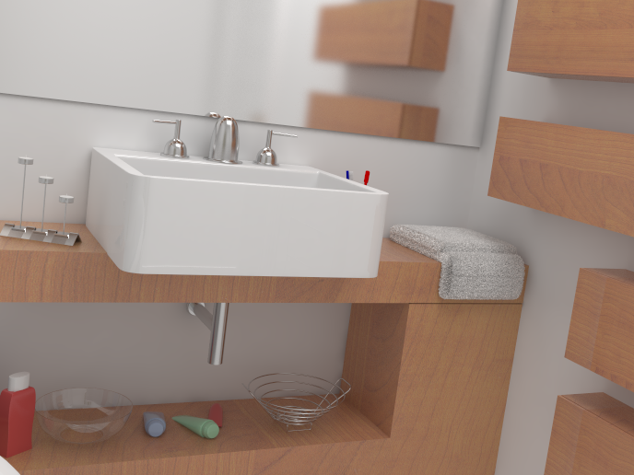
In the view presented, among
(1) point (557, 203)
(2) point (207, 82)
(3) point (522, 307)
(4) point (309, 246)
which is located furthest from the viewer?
(3) point (522, 307)

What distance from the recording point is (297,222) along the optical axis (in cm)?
197

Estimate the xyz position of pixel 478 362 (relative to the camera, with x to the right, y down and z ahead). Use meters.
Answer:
(0.50, 0.39, 2.53)

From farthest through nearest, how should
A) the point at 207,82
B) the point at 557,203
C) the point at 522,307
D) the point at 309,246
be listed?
the point at 522,307 → the point at 207,82 → the point at 557,203 → the point at 309,246

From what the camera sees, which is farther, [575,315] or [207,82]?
[207,82]

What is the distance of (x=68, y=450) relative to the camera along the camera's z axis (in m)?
2.15

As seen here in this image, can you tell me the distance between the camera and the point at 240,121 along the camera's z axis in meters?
2.43

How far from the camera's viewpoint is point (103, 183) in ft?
6.81

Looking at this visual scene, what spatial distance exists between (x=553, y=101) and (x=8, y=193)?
1.58 meters

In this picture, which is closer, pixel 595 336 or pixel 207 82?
pixel 595 336

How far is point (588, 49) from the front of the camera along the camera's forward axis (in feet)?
6.87

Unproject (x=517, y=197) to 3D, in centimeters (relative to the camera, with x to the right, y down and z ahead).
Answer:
(58, -12, 234)

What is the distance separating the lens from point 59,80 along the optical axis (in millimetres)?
2196

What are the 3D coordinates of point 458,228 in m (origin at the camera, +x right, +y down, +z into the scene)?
(0.47, -0.03, 2.72)

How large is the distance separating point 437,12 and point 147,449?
1584mm

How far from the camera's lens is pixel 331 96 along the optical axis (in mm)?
2519

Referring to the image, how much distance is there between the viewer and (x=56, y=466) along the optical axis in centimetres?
206

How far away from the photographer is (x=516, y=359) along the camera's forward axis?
257 centimetres

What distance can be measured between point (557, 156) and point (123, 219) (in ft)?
3.78

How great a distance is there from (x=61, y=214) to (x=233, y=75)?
0.62 meters

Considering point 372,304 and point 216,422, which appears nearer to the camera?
point 216,422

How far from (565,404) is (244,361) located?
999mm

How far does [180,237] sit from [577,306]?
103cm
